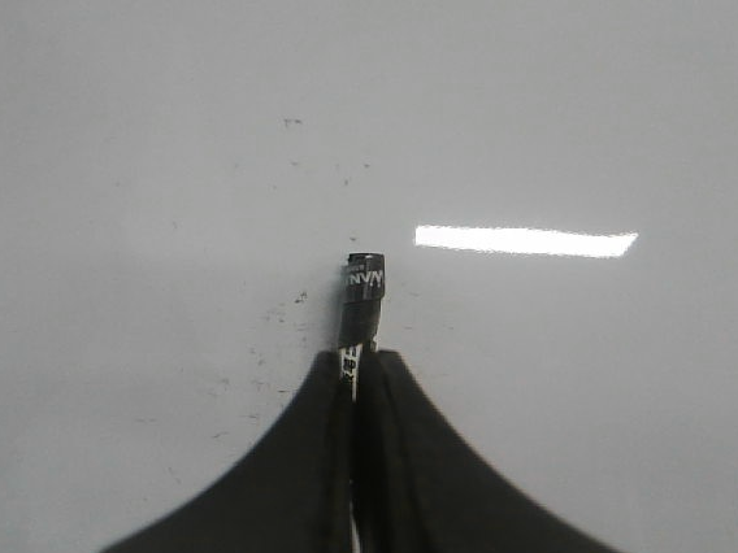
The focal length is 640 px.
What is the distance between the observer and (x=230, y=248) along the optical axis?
1.117 feet

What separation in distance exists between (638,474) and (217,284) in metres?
0.25

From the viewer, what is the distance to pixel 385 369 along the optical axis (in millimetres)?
109

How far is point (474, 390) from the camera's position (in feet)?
1.13

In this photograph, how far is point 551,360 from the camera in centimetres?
34.4

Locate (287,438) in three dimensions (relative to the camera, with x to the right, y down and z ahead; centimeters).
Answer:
(-1.1, 2.1, 8.5)

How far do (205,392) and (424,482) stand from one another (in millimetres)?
286

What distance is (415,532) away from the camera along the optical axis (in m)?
0.07

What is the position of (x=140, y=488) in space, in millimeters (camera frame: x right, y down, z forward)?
(-120, 112, 342)

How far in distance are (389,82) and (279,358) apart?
0.531 feet

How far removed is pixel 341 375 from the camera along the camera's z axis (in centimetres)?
10.4

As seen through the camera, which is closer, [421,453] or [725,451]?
[421,453]

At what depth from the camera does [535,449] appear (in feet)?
1.14

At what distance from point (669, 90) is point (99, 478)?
372mm

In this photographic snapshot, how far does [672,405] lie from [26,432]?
0.34 meters

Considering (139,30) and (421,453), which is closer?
(421,453)

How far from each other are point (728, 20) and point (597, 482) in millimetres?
263

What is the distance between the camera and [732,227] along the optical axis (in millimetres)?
347

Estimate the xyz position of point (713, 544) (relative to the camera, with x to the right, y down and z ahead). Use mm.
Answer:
(183, 142, 349)

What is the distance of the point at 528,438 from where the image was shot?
13.63 inches
